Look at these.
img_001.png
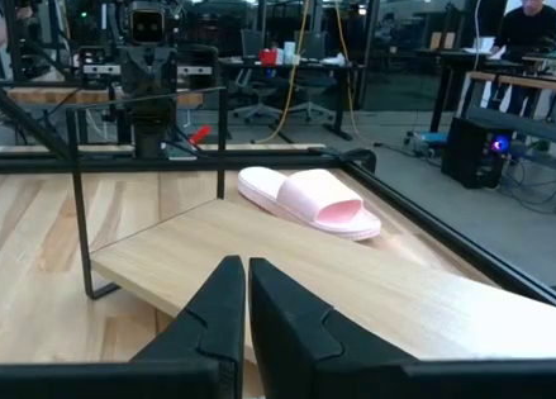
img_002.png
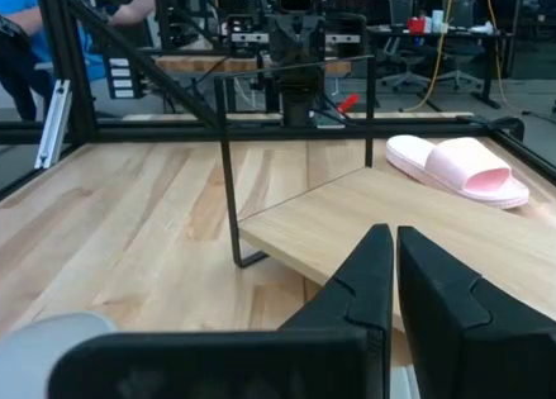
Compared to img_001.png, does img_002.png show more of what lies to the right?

no

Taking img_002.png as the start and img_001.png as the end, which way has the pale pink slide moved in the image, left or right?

left

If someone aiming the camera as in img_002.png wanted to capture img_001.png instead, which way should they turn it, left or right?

right

